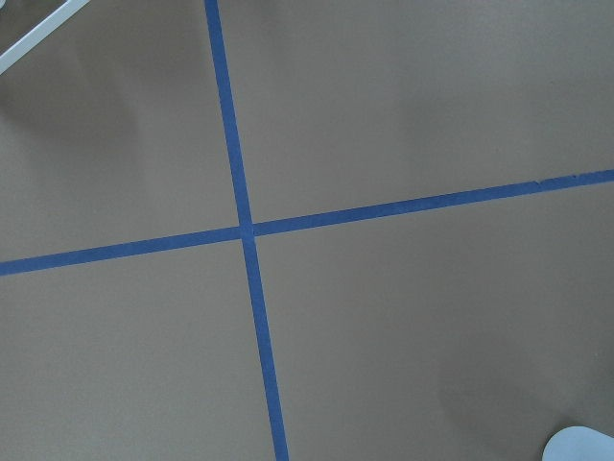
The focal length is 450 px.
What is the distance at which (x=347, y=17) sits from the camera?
34.9 centimetres

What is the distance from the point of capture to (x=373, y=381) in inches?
13.98

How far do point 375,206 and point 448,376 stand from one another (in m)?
0.148

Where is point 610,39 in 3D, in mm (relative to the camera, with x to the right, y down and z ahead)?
(247, -157, 360)

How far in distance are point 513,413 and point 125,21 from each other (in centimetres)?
43.5

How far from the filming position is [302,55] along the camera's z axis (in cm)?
34.7

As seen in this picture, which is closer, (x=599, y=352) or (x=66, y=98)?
(x=66, y=98)

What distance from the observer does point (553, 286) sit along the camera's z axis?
0.361 m

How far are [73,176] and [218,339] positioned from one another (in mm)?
167

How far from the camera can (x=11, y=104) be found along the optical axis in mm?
337

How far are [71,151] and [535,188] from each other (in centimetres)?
36.5

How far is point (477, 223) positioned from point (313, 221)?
0.131 meters

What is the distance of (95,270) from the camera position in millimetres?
342

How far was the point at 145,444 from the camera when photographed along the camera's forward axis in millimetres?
347

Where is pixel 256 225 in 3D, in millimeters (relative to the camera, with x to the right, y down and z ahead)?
(-40, -6, 348)

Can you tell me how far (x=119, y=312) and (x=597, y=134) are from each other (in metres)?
0.406

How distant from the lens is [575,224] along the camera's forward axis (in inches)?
14.21

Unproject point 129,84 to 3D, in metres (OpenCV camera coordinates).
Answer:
(-0.136, -0.114, 0.341)

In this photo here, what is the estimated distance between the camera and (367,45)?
350 millimetres
